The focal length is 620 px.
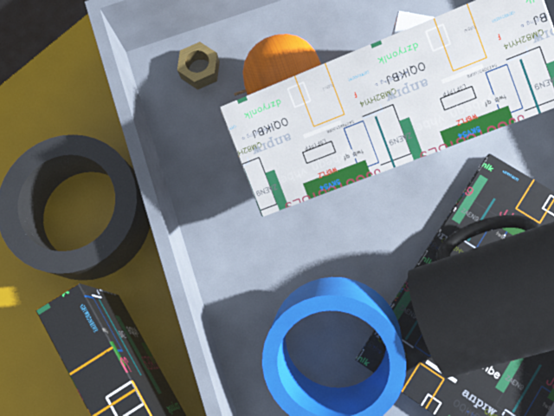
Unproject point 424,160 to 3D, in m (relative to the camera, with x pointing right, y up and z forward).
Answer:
(0.122, 0.039, 0.511)

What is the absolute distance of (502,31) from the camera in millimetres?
365

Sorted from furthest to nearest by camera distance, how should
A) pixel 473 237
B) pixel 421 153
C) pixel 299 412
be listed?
pixel 473 237
pixel 299 412
pixel 421 153

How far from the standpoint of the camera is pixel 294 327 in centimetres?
48.6

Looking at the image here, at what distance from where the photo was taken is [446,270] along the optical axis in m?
0.410

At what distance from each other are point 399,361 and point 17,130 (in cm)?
37.4

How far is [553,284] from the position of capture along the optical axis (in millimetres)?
373

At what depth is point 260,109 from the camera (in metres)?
0.392

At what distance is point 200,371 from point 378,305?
0.422 feet

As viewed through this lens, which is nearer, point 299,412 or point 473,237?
point 299,412

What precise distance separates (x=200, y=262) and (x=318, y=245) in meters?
0.097

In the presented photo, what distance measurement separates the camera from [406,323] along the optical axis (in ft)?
1.549

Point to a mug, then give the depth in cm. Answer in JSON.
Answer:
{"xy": [513, 294], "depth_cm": 38.1}

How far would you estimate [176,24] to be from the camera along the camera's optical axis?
531 mm

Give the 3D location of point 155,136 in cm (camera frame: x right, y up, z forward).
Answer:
(-10.4, 6.1, 52.6)

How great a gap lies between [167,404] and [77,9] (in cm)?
57.0

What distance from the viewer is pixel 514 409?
45.5cm

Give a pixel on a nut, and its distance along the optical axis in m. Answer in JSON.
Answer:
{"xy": [194, 55], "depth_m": 0.532}
